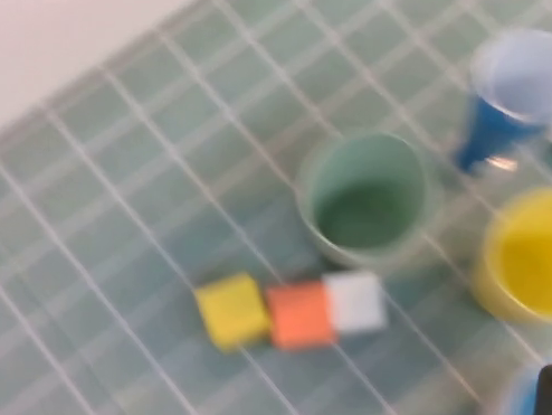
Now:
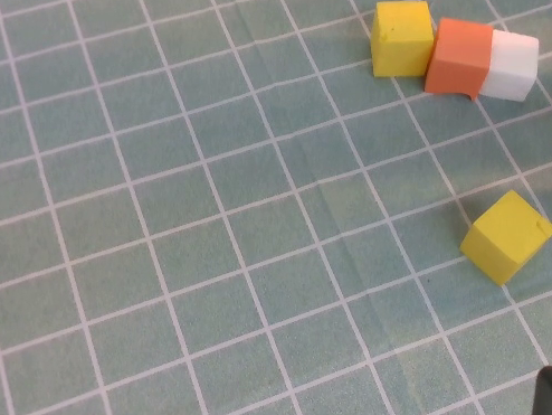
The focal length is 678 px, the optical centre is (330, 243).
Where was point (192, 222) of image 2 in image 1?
out of view
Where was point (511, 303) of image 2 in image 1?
out of view
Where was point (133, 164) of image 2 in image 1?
out of view
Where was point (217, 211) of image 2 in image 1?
out of view
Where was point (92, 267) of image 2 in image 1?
out of view
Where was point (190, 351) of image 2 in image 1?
out of view
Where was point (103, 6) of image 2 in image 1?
out of view
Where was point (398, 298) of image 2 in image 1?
out of view
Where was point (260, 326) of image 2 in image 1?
out of view
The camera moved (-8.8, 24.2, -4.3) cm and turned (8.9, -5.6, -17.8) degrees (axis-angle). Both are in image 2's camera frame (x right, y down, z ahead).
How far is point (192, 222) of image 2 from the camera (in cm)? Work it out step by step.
Match in image 1: out of view, so can't triangulate
Depth by eye ≈ 42.5 cm
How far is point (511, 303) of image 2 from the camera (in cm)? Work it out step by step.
Match in image 1: out of view, so can't triangulate
Depth by eye ≈ 40.9 cm
